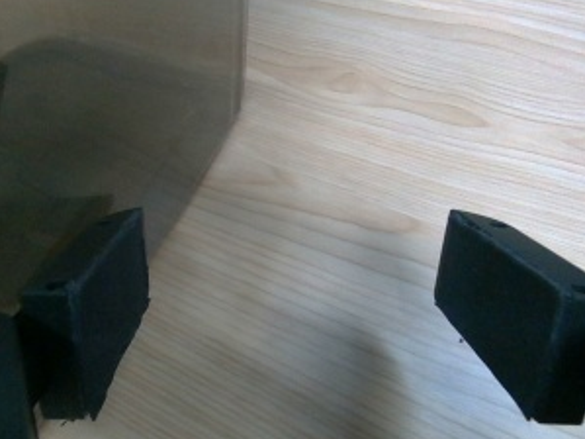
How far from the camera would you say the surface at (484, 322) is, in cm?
8.7
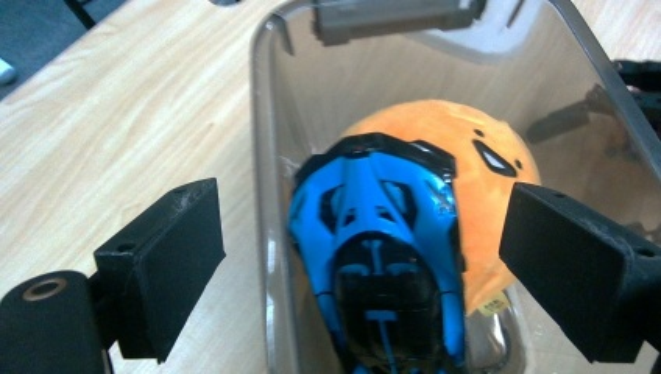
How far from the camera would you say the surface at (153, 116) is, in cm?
31.0
